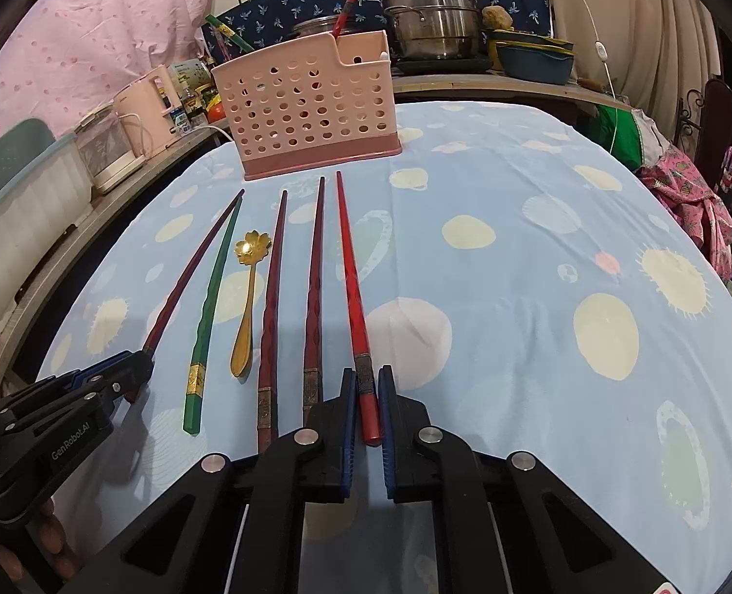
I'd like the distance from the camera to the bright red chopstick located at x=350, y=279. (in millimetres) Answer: 167 mm
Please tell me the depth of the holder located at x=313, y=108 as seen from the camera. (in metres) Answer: 0.257 m
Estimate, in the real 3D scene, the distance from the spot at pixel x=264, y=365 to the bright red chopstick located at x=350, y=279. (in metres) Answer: 0.066 m
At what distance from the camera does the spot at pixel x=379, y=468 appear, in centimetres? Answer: 9.9 cm
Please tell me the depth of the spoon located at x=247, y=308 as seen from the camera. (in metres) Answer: 0.170 m
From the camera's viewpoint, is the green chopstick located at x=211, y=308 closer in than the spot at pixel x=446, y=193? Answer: Yep
